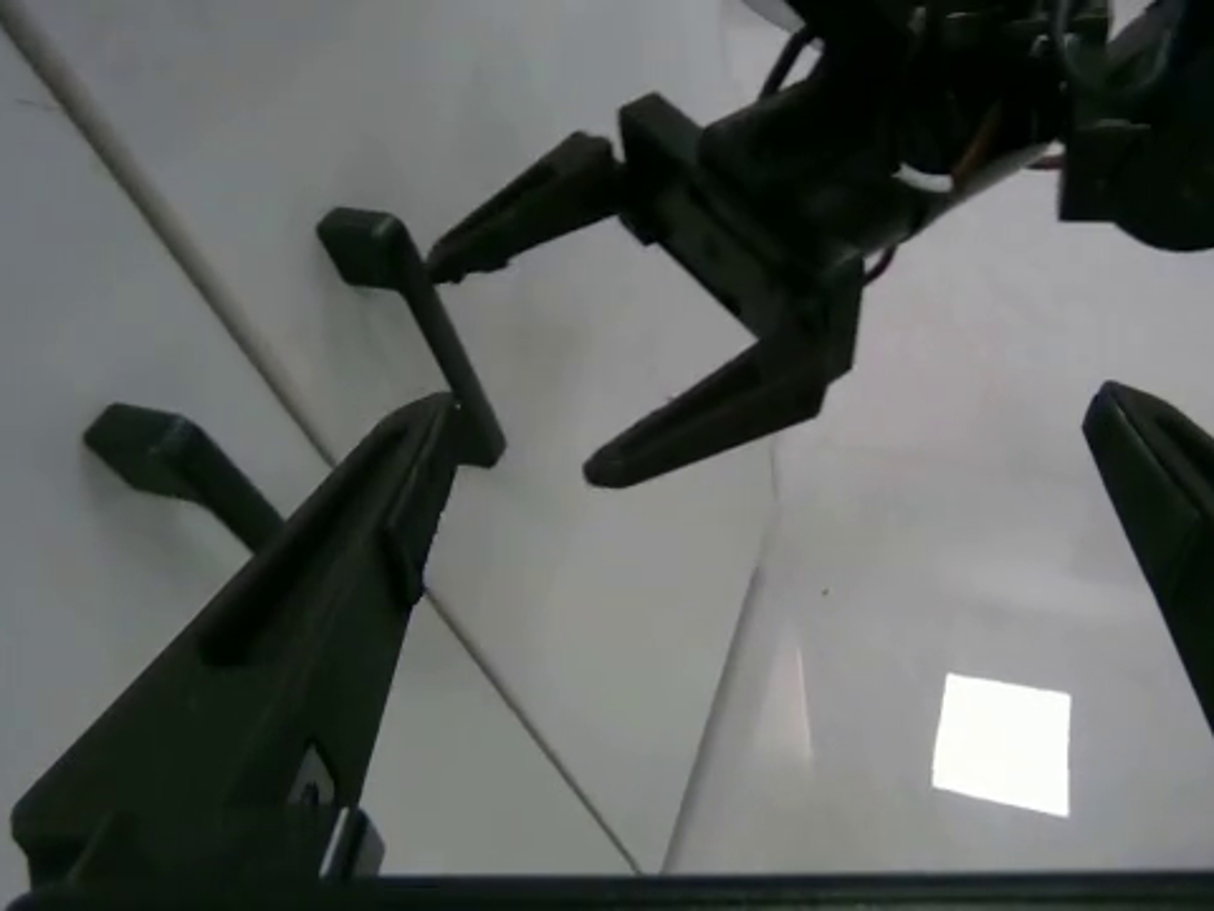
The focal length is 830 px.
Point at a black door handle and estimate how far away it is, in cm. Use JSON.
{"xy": [153, 444], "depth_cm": 19.7}
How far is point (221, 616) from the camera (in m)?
0.09
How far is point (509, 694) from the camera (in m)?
0.39
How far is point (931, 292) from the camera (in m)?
1.18
